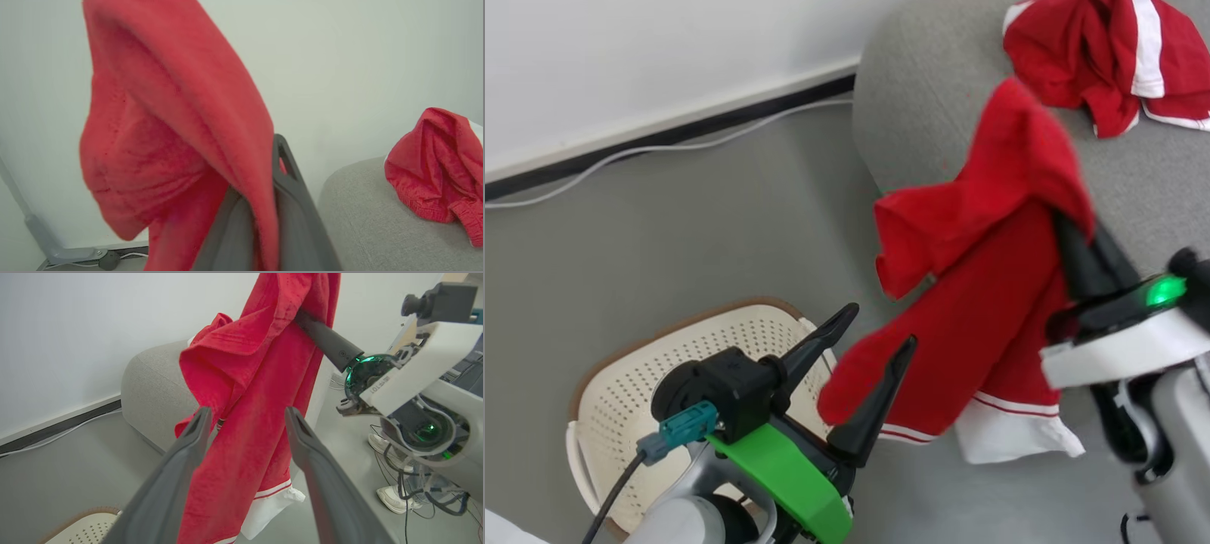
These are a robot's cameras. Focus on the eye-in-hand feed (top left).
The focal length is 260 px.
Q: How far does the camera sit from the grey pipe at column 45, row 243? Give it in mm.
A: 787 mm
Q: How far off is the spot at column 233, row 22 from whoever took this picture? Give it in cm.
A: 53.6 cm
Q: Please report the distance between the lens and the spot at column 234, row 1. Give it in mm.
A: 518 mm
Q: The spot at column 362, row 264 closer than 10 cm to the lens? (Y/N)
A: N
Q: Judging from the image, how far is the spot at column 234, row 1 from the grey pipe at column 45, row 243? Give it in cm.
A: 85.4 cm
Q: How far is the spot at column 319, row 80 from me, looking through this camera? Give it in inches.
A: 22.5 in
